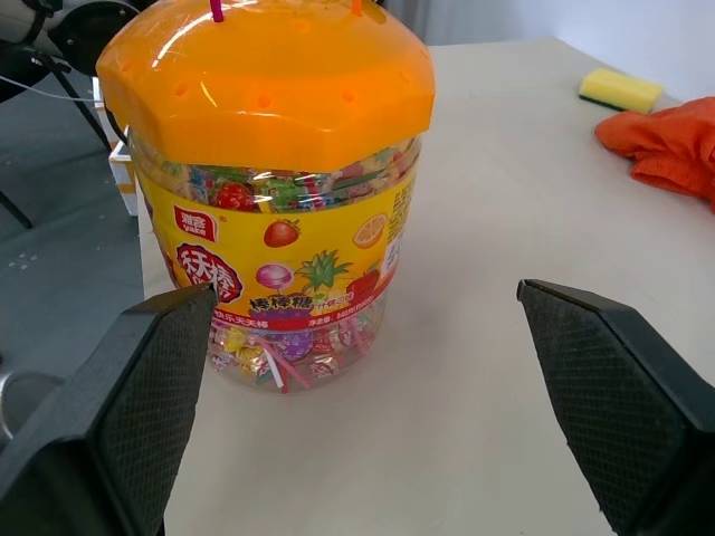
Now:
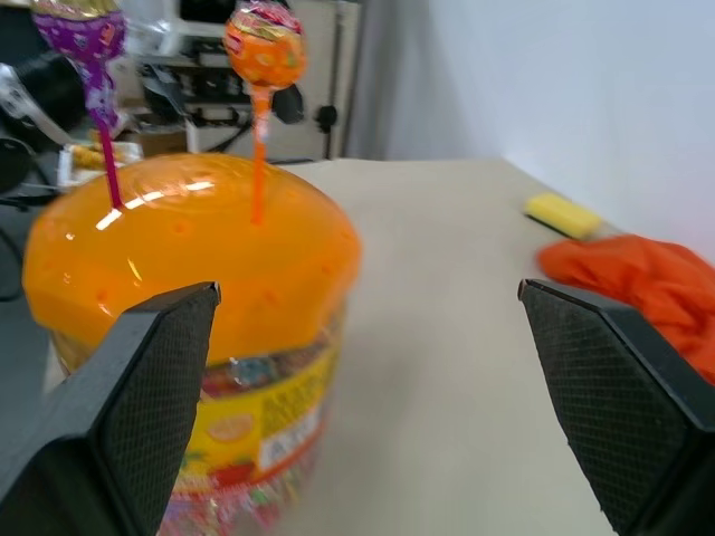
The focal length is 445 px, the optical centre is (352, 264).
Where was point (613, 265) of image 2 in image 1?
[683, 128]
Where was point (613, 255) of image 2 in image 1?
[684, 117]
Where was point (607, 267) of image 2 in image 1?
[675, 131]
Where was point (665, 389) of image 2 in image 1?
on the gripper
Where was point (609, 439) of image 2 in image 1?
on the gripper
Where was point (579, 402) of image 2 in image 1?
on the gripper
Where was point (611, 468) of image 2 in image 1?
on the gripper
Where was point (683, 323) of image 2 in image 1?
out of view
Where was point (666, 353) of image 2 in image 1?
on the gripper
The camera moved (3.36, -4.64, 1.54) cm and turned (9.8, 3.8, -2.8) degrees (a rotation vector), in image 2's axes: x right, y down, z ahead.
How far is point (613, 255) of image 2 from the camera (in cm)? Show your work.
In image 1: (684, 117)
Lens distortion: small
With the camera's turn undone = (684, 117) rotated by (-9.8, -3.8, 2.8) degrees = (634, 216)
Disparity in y = 216 - 255 = -39 px
Pixels from centre = 216 - 264 = -48 px
Depth = (focal length * move down - pixels from centre * move ahead) / disparity = (445 * (-4.64) - (-48) * 1.54) / (-39) = (-2064.8 - (-73.92)) / (-39) = -1990.88 / (-39) = 51.0 cm
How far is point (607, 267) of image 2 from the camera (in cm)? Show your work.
In image 1: (675, 131)
Lens distortion: small
With the camera's turn undone = (675, 131) rotated by (-9.8, -3.8, 2.8) degrees = (627, 228)
Disparity in y = 228 - 267 = -39 px
Pixels from centre = 228 - 264 = -36 px
Depth = (focal length * move down - pixels from centre * move ahead) / disparity = (445 * (-4.64) - (-36) * 1.54) / (-39) = (-2064.8 - (-55.44)) / (-39) = -2009.36 / (-39) = 51.5 cm
